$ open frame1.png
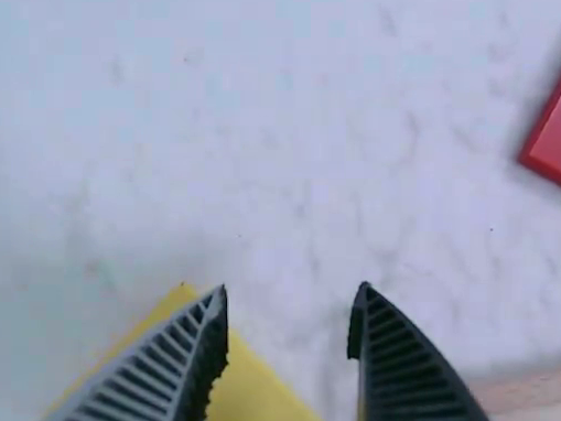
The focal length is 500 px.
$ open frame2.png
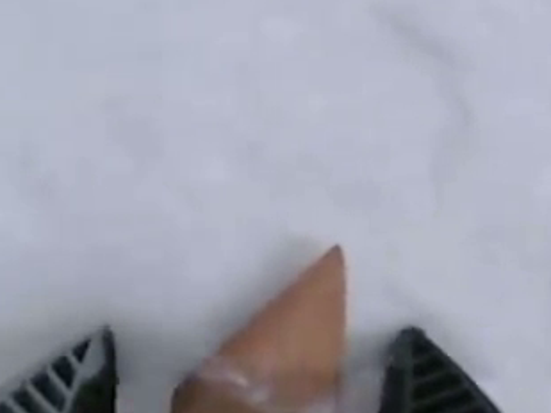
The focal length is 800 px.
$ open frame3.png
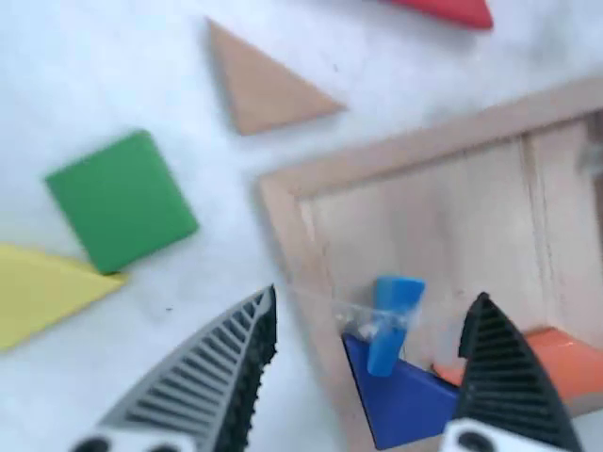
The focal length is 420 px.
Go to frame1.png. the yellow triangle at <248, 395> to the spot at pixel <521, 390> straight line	94 millimeters
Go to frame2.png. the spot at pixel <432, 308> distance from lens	119 millimeters
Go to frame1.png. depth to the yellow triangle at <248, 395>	171 millimeters
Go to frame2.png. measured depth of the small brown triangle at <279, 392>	122 millimeters
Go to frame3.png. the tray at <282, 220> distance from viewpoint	142 millimeters
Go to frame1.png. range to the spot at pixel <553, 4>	201 millimeters
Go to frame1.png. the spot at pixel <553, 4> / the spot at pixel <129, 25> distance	167 millimeters
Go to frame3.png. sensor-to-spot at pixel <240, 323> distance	110 millimeters
